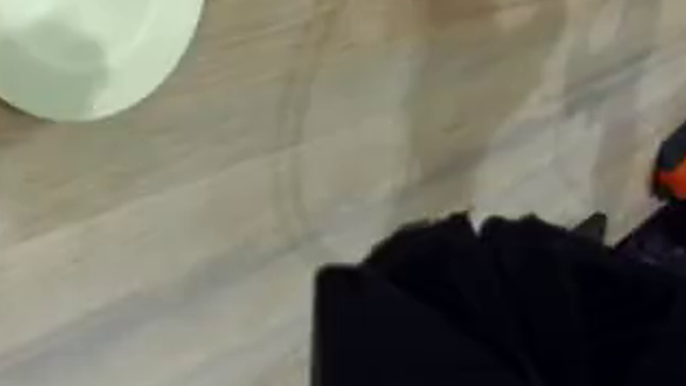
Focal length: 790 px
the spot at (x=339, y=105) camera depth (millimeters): 446
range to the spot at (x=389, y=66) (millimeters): 473
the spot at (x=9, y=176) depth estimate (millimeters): 296
